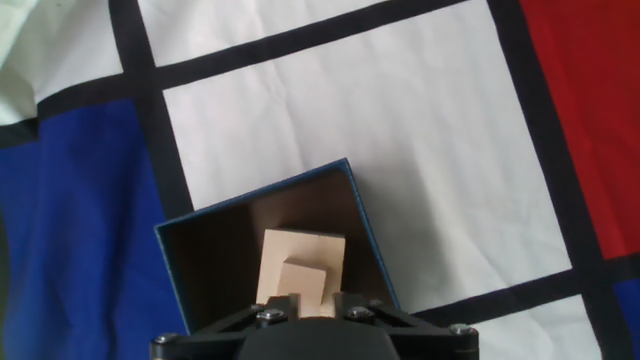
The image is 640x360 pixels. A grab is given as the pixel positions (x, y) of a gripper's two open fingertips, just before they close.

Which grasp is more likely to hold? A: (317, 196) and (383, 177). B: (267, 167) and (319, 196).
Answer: A

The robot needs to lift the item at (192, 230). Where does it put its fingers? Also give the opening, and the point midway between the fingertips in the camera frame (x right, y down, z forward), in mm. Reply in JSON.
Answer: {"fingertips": [[253, 179], [263, 209]], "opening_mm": 25, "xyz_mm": [-50, 14, 348]}

